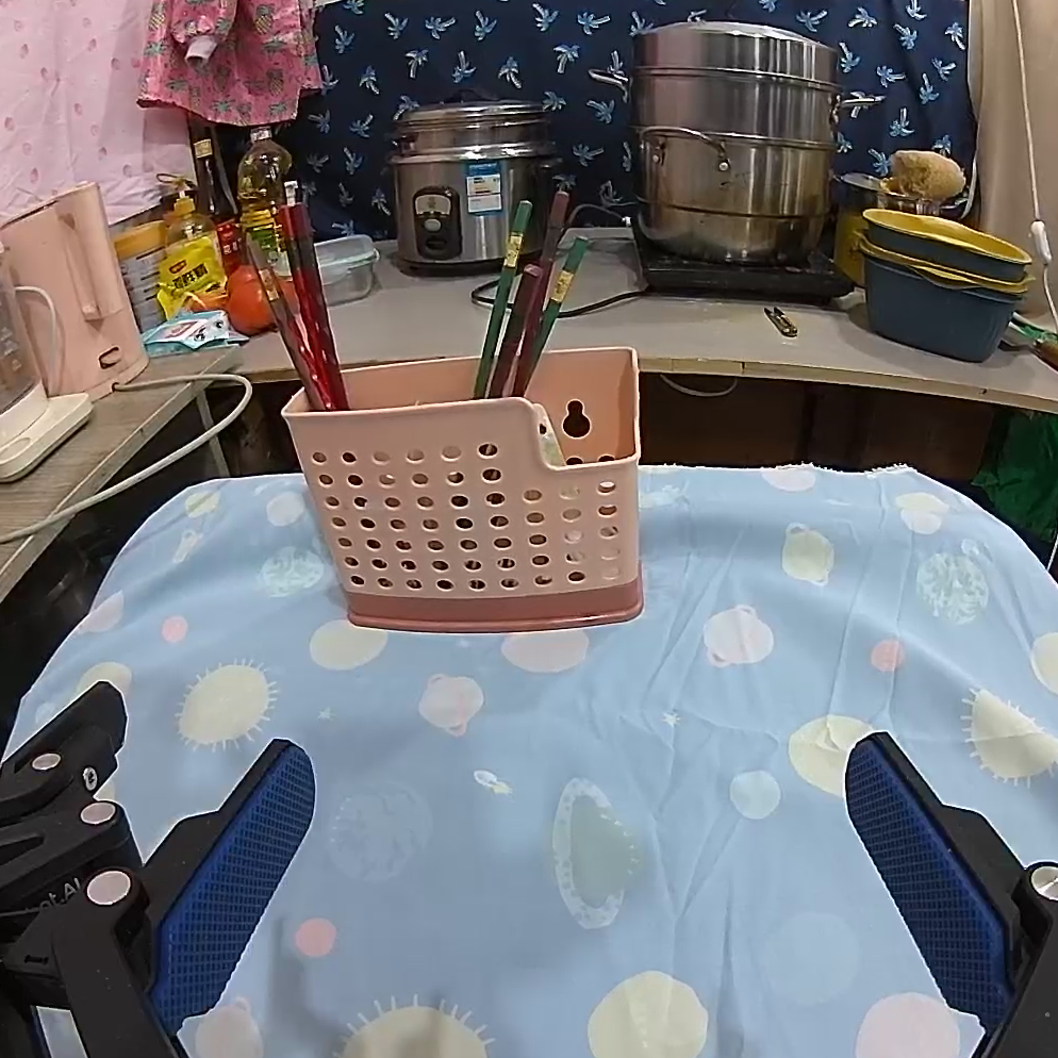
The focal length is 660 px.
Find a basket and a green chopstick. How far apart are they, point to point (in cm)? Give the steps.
Basket: pixel (449, 523), depth ≈ 35.0 cm
Green chopstick: pixel (502, 297), depth ≈ 34.0 cm
Difference in the image plane ≈ 12.7 cm
Depth difference = 35.0 − 34.0 = 1.0 cm
Total distance = √(difference in the image plane² + depth difference²) = √(12.7² + 1.0²) = 12.7 cm
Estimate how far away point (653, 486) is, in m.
0.47
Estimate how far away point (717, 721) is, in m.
0.33
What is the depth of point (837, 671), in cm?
35.0
